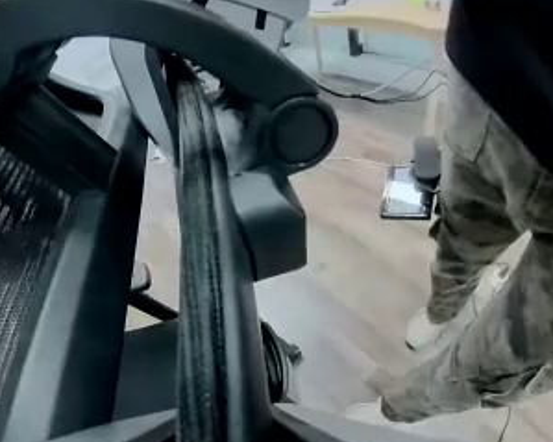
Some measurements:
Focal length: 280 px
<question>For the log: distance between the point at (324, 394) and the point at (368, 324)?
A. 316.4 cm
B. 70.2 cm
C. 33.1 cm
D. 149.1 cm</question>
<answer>C.</answer>
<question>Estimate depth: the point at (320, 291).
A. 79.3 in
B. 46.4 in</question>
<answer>B.</answer>
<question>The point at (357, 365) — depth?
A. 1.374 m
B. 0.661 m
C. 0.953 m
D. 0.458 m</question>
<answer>C.</answer>
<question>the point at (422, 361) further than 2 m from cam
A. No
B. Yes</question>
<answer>A.</answer>
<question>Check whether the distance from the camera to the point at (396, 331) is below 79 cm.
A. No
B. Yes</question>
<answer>A.</answer>
